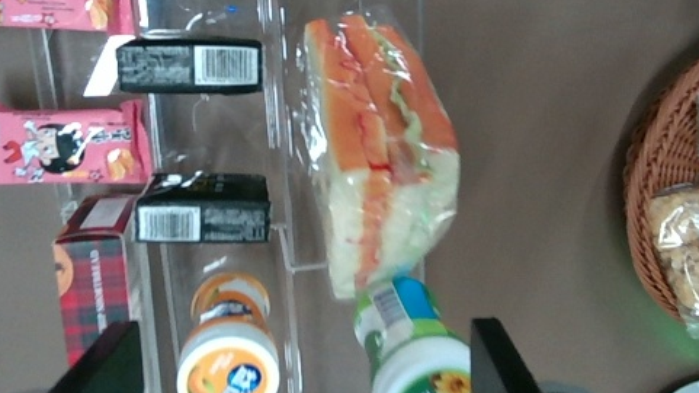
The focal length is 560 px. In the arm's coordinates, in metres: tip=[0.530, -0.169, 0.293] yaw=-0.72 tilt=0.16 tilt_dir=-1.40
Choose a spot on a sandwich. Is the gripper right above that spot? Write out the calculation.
Sandwich: pixel (384, 152)
Spot straight below the gripper: (288, 115)
Gap right in the picture ≈ 0.031 m
Gap up in the picture ≈ 0.033 m (measured parallel to the ground, though from here the point appears below the landing spot)
Picture right, in the arm's axes = (cos(yaw), sin(yaw)) = (cos(-0.72), sin(-0.72)) = (0.752, -0.659)
Picture up, in the arm's axes = (-sin(yaw), cos(yaw)) = (0.659, 0.752)
Move = gap right * picture right + gap up * picture up = 0.031 * (0.752, -0.659) + 0.033 * (0.659, 0.752) = (0.045, 0.004) m
Target = tip + move = (0.530, -0.169) + (0.045, 0.004) = (0.575, -0.165) m
Distance to move = sqrt(0.045^2 + 0.004^2) = 0.045 m
Lined up (within 0.02 m)? 0.045 >= 0.02, so no
